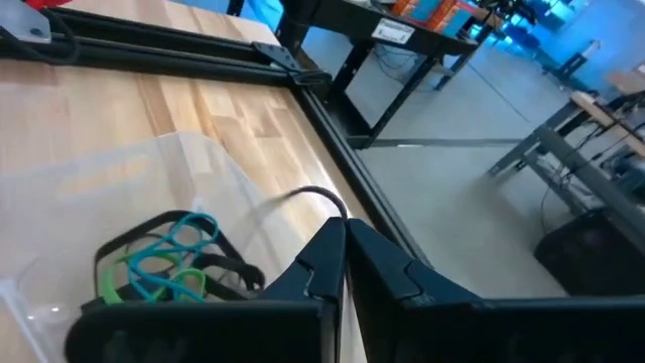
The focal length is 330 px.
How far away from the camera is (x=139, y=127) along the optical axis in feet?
1.05

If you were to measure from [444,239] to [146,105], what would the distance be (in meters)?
1.83

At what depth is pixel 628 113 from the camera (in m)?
2.29

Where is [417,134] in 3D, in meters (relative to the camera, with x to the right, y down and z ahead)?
(0.757, -0.358, 2.585)

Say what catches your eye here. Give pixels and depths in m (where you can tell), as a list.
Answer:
- thin dark band [317,190]
- table [122,112]: 0.321 m

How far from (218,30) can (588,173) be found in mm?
2675

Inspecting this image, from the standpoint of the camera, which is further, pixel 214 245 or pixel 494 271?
pixel 494 271

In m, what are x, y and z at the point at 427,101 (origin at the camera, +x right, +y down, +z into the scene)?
(1.023, -0.758, 3.154)

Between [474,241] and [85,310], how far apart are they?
2.14 metres

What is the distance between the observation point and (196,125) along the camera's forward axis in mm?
356

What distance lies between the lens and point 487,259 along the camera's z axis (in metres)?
1.94

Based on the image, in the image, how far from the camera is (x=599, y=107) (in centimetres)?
220.7

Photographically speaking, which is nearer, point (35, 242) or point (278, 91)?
point (35, 242)

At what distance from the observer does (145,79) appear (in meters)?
0.37

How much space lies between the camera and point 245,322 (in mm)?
34

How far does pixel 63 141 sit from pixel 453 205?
2189mm

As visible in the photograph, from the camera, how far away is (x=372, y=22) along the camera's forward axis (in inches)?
42.83

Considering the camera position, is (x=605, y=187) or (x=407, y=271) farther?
(x=605, y=187)
